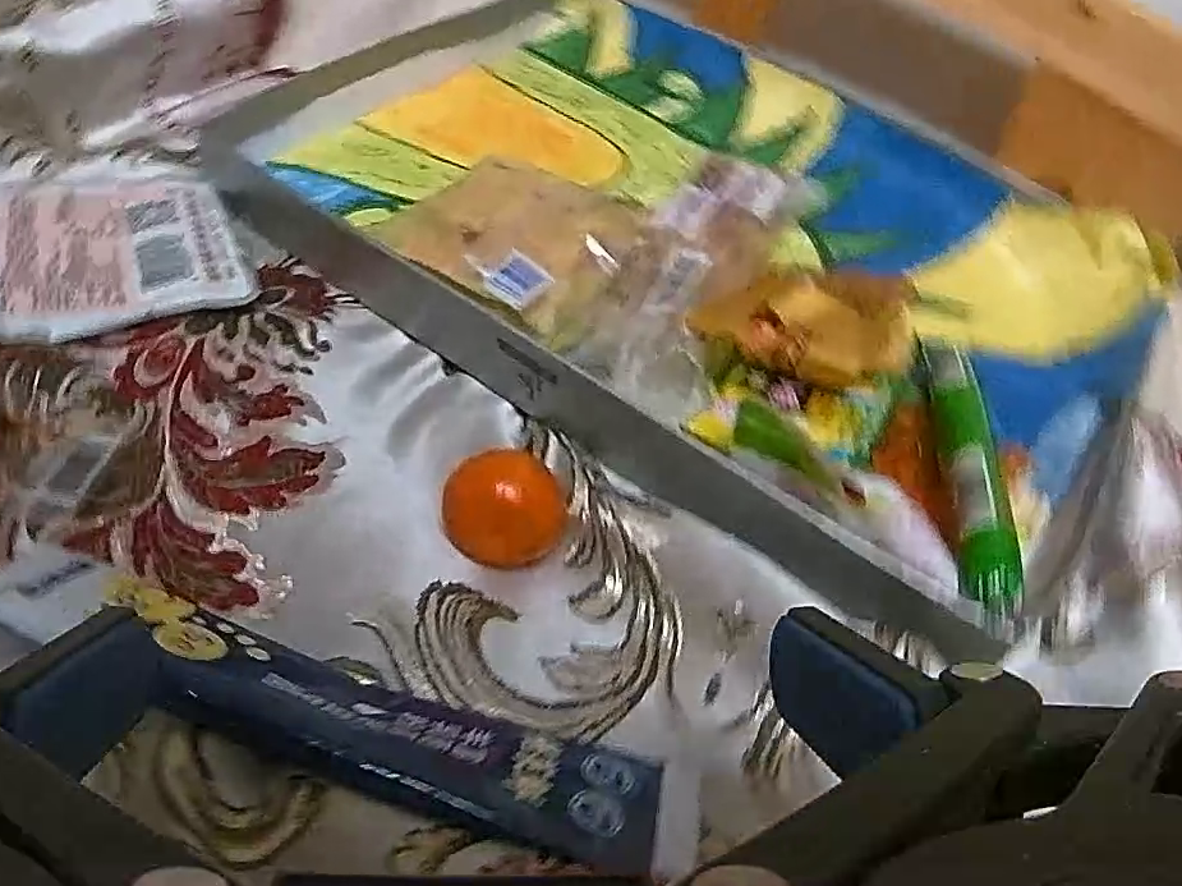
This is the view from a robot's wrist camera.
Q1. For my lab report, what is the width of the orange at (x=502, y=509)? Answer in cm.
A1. Around 3.5 cm

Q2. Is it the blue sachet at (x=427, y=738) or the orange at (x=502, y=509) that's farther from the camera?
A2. The orange

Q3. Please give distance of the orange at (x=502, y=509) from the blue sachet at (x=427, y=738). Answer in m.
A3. Around 0.078 m

